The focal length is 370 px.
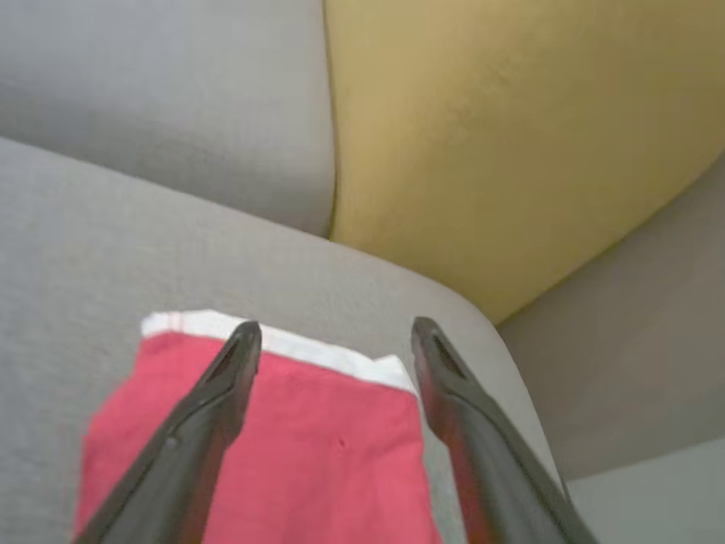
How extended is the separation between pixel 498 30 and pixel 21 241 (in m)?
0.37

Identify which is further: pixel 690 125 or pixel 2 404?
pixel 690 125

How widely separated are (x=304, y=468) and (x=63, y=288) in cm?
15.7

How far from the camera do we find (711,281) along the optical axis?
15.33 inches

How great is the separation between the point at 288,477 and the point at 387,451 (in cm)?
5.8

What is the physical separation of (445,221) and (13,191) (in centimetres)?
37.0

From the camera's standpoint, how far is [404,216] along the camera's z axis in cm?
42.7

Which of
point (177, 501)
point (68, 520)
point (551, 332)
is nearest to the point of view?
point (177, 501)

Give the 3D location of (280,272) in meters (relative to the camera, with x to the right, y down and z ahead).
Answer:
(-0.062, 0.000, 0.280)

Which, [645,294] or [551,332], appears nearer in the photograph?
[645,294]

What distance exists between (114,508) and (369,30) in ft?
1.96

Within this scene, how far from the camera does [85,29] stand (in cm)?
37.3

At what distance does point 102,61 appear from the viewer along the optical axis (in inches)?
14.23

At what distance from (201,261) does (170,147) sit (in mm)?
194

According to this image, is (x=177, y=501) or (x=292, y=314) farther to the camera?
(x=292, y=314)

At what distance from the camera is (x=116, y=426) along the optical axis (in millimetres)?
131

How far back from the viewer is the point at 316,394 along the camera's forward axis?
0.17 metres

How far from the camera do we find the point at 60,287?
7.20 inches

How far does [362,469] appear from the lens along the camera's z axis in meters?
0.17

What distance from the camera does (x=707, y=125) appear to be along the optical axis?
373mm

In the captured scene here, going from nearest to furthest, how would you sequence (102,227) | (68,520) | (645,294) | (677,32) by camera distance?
(68,520), (102,227), (677,32), (645,294)

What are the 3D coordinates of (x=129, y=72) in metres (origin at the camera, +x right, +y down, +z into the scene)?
(-0.238, -0.205, 0.373)

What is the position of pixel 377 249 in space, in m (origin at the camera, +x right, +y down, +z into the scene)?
(0.018, -0.026, 0.458)
